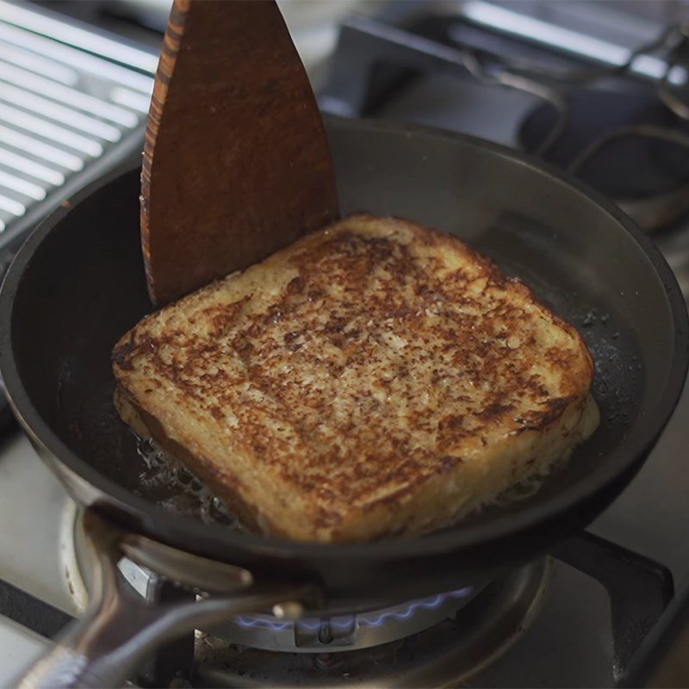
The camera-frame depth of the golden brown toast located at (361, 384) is 0.490 meters.
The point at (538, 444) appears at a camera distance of 0.475 meters.
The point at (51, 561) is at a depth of 0.512 meters.
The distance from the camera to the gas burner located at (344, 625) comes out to 0.478 meters.
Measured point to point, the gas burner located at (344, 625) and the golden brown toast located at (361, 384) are 0.071 meters apart.
